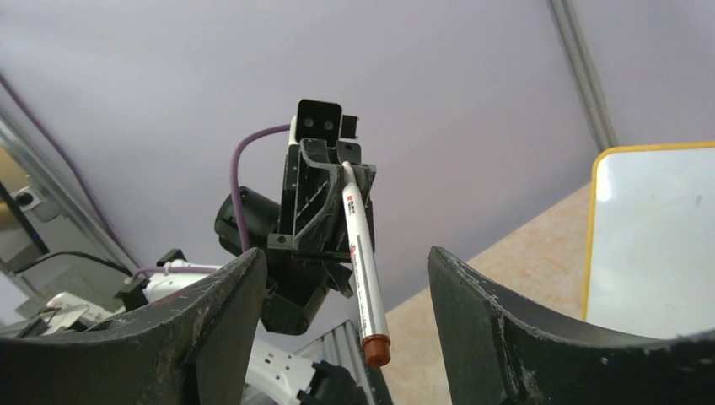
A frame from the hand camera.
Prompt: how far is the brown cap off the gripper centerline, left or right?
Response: Right 11 mm

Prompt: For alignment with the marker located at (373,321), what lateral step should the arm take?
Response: Right 10 mm

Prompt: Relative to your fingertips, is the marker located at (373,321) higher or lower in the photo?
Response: Lower

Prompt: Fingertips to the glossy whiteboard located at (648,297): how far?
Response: 402 mm

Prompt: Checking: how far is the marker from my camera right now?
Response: 135 mm

